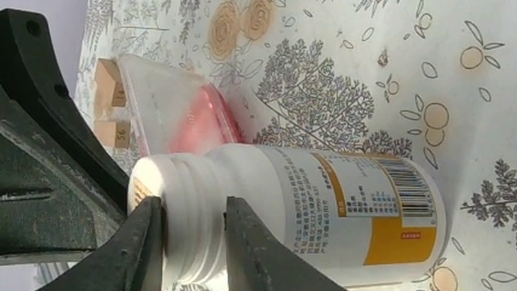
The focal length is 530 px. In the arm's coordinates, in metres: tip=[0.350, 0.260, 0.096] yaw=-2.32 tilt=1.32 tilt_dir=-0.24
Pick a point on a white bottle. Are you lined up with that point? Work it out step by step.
White bottle: pixel (349, 207)
Going straight down, the gripper lands at: (212, 208)
Error right in the picture ~ 0.003 m
Error up in the picture ~ 0.000 m
Picture right, in the arm's axes = (cos(yaw), sin(yaw)) = (cos(-2.32), sin(-2.32)) = (-0.681, -0.732)
Picture up, in the arm's axes = (-sin(yaw), cos(yaw)) = (0.732, -0.681)
Move = error right * picture right + error up * picture up = 0.003 * (-0.681, -0.732) + 0.000 * (0.732, -0.681) = (-0.002, -0.002) m
New position = tip + move = (0.350, 0.260) + (-0.002, -0.002) = (0.348, 0.258) m
Length of the move = sqrt((-0.002)**2 + (-0.002)**2) = 0.003 m
Lined up (within 0.02 m)? 0.003 < 0.02, so yes
